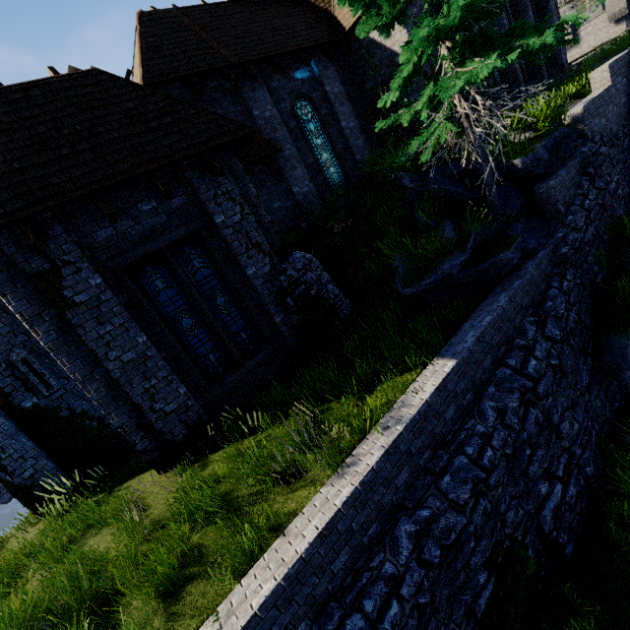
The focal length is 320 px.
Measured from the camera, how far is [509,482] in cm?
556

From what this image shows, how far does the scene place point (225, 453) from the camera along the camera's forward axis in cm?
661

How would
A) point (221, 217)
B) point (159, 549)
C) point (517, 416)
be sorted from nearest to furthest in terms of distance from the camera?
point (159, 549) → point (517, 416) → point (221, 217)

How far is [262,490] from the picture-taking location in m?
5.46

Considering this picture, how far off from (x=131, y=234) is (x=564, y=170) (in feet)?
36.6

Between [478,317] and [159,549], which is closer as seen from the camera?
[159,549]

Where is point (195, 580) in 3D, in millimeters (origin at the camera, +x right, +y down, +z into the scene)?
(-1722, 3819, 4535)

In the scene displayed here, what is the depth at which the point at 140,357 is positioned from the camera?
6945 mm

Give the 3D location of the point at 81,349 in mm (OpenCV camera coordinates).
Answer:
(-4856, 726, 6543)

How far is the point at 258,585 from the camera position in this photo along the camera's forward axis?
4008 millimetres

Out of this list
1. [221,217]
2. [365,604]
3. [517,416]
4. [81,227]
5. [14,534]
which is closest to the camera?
[365,604]

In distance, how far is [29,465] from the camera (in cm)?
821

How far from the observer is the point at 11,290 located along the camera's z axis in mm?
5973

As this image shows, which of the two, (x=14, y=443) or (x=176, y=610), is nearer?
(x=176, y=610)

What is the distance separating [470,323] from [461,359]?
1.19 metres

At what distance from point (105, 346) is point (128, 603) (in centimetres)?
441

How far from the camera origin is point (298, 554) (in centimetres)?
410

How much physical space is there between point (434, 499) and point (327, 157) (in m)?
13.0

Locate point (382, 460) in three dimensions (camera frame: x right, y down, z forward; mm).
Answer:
(1043, 2245, 4871)

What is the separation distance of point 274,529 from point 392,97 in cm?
1053

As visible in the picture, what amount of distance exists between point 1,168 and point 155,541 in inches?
292

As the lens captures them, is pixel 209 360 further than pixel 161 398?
Yes

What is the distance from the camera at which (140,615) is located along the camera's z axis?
4.41 metres
